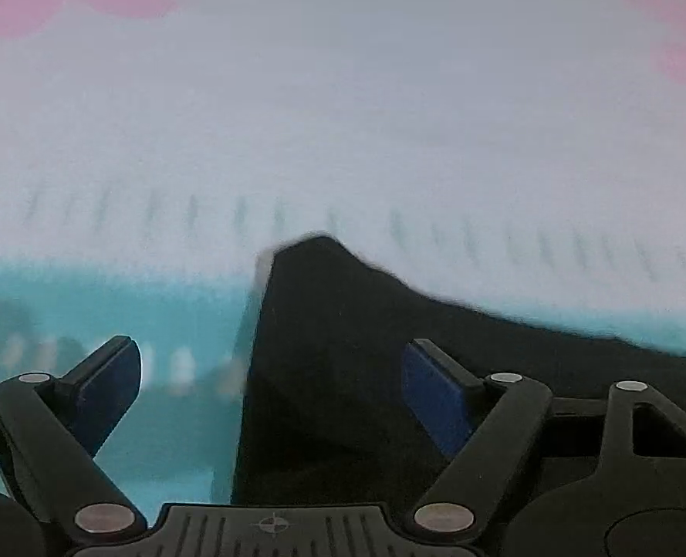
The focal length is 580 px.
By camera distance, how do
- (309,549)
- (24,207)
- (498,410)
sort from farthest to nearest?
(24,207) > (498,410) > (309,549)

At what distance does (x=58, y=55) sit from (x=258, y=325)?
0.207 m

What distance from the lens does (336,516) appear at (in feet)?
0.217

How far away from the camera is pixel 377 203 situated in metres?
0.250

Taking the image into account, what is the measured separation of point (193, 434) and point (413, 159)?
160 millimetres

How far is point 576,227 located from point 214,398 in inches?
7.14

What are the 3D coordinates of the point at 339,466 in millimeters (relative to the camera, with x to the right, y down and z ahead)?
(0, 59, 176)

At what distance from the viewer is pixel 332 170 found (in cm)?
25.7

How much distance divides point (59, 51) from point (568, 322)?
0.985 feet

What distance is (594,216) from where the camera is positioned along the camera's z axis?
0.265 metres

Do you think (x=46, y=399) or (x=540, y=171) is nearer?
(x=46, y=399)

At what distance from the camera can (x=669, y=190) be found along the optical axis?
0.934ft

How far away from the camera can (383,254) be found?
0.236 m

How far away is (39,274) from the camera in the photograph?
0.683ft

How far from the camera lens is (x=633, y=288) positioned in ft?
0.801

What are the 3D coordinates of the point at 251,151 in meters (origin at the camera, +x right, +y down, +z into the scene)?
(-0.042, -0.058, 0.257)

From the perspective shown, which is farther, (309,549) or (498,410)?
(498,410)

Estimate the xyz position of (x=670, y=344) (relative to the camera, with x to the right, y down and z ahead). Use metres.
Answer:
(0.149, 0.032, 0.230)

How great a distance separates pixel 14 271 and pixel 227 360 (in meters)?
0.097

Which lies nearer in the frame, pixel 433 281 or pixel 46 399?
pixel 46 399

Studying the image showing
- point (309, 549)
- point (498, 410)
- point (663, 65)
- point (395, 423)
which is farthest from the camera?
point (663, 65)

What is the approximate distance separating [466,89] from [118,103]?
0.187m

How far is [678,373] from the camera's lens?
20.3 centimetres
